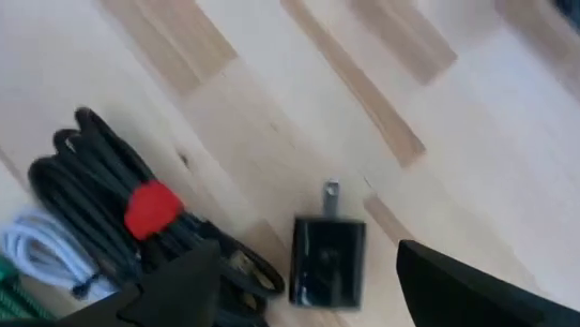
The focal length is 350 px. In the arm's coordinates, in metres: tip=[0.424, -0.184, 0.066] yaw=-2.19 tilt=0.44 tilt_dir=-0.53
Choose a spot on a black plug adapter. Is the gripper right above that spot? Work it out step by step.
Black plug adapter: pixel (329, 261)
Spot straight below the gripper: (308, 249)
Offset right in the image: about 0.008 m
Offset up in the image: about -0.005 m
Image right, in the arm's axes = (cos(yaw), sin(yaw)) = (cos(-2.19), sin(-2.19)) = (-0.580, -0.814)
Image up, in the arm's axes = (-sin(yaw), cos(yaw)) = (0.814, -0.580)
Move = offset right * image right + offset up * image up = 0.008 * (-0.580, -0.814) + (-0.005) * (0.814, -0.580) = (-0.009, -0.004) m
Goal = tip + move = (0.424, -0.184) + (-0.009, -0.004) = (0.415, -0.188) m
Distance to move = sqrt((-0.009)^2 + (-0.004)^2) = 0.010 m
Lined up (within 0.02 m)? 0.010 < 0.02, so yes
